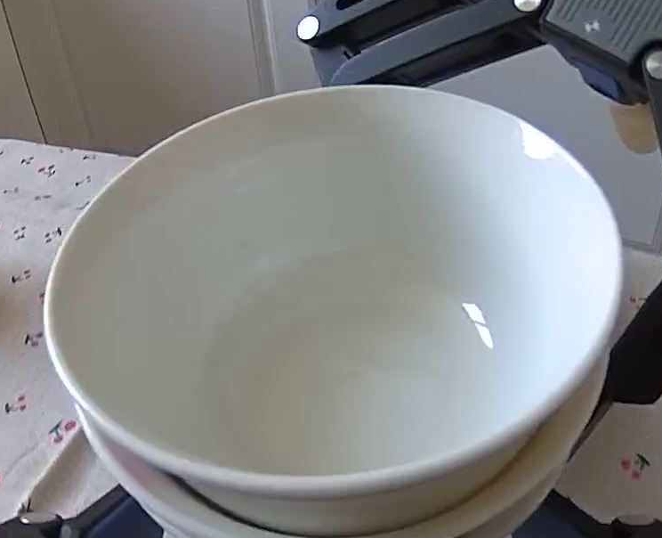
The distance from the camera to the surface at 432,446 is 13 centimeters.
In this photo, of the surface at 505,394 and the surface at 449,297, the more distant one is the surface at 449,297.
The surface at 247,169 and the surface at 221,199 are 1 centimeter apart.
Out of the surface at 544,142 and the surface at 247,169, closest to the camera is the surface at 544,142.
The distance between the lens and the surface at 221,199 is 16 centimeters.
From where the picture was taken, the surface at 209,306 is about 15 centimeters away.
